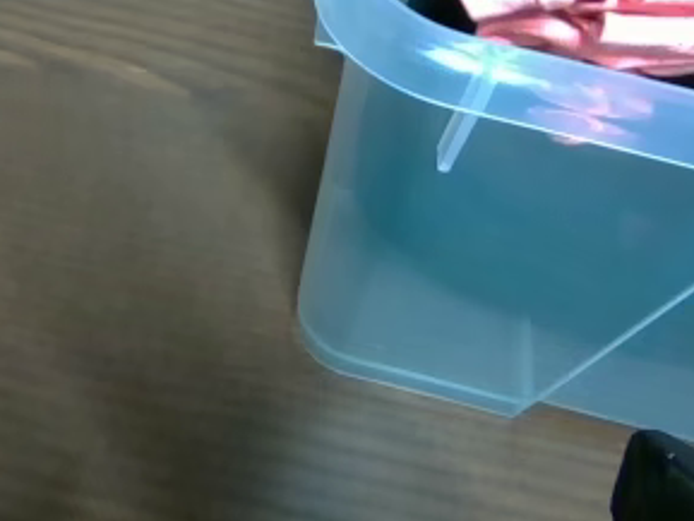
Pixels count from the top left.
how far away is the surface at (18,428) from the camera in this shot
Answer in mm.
Approximately 212 mm.
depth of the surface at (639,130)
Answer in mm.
It's 138 mm away.
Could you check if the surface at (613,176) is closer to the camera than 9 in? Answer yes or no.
yes
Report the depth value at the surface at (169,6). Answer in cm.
About 33.4 cm from the camera.
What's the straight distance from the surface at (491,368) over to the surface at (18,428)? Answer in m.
0.135 m or so.
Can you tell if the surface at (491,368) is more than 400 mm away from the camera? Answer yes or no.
no
